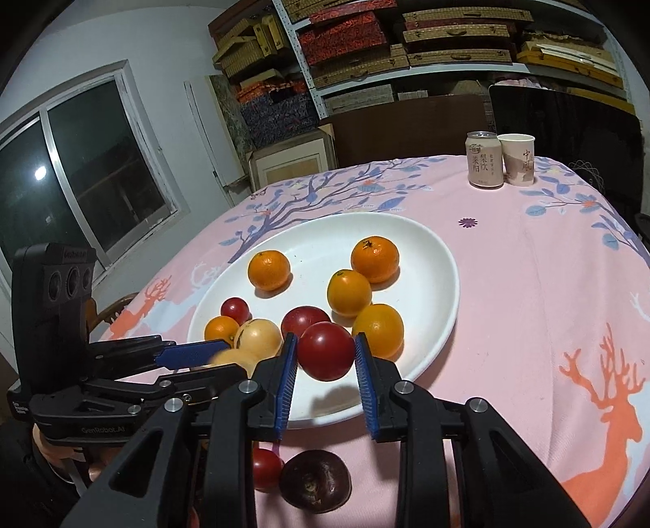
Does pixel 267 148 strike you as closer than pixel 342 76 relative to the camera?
No

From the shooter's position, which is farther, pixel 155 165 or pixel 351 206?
pixel 155 165

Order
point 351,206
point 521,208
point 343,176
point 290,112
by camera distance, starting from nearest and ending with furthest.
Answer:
point 521,208 < point 351,206 < point 343,176 < point 290,112

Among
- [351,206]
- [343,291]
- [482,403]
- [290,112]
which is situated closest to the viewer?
[482,403]

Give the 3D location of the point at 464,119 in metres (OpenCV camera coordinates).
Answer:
(0.660, -0.756, 0.894)

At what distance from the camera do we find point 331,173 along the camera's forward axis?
60.5cm

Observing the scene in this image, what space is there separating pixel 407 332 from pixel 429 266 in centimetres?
6.8

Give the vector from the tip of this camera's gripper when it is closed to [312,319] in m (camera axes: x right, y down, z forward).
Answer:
(-0.011, -0.007, 0.045)

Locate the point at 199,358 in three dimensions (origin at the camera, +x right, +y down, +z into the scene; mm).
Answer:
(-95, 60, 162)

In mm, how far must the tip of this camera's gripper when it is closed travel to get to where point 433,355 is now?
61

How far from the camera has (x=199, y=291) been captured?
35.0 centimetres

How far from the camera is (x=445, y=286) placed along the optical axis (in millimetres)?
176

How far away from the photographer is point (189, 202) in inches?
51.47

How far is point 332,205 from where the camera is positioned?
44.8 cm

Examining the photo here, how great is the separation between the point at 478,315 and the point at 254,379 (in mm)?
176

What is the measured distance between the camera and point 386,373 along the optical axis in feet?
0.292

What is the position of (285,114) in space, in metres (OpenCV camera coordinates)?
(-0.268, -1.046, 1.357)

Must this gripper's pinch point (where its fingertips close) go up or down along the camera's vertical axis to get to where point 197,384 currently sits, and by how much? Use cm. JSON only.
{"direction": "down", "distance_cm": 2.1}

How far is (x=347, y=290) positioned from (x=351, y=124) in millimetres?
1288

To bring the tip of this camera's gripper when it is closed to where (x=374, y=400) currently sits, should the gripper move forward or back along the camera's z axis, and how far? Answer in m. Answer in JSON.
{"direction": "back", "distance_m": 0.054}

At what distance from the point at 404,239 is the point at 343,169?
44.6cm

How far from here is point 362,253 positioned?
21.9 centimetres

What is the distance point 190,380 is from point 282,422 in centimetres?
7.5

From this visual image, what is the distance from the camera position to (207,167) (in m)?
1.359

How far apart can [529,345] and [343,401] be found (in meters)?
0.142

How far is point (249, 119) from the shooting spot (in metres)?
1.469

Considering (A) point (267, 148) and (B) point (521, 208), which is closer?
(B) point (521, 208)
